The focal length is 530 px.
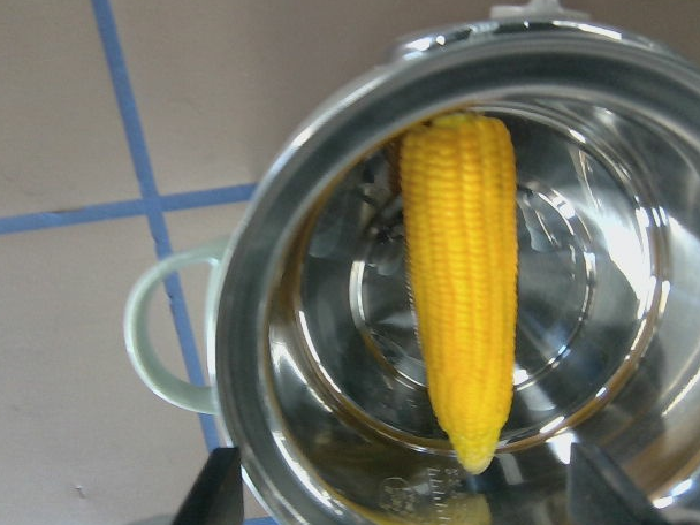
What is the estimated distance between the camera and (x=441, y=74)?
0.17m

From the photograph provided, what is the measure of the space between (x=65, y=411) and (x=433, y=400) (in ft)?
0.81

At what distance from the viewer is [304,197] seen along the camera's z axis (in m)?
0.18

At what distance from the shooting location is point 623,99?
0.567ft

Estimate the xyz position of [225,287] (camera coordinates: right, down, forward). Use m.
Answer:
(-0.043, 0.009, 0.186)

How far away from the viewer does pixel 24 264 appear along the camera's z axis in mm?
318

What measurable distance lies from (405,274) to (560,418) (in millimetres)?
110

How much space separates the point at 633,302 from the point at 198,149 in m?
0.24

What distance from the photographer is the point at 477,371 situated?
0.784 ft

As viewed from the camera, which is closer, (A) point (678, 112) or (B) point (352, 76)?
(A) point (678, 112)

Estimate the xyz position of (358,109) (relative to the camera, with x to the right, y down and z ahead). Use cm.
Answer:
(0.3, -4.8, 16.8)

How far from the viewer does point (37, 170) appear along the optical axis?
0.30 metres

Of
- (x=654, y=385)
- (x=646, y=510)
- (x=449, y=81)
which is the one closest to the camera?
(x=646, y=510)

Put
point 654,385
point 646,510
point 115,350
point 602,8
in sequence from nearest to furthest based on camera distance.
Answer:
point 646,510 < point 654,385 < point 602,8 < point 115,350

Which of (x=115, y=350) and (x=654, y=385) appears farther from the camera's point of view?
(x=115, y=350)

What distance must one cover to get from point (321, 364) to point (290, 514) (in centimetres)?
7.4

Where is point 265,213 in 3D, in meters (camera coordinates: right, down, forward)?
(-0.028, -0.016, 0.180)

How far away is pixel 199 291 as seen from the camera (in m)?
0.32

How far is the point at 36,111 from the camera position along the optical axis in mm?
291

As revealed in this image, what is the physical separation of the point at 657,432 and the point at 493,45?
191mm

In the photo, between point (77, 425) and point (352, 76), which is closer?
point (352, 76)

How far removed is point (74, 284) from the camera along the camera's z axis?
12.68 inches

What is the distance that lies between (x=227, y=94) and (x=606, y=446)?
263mm
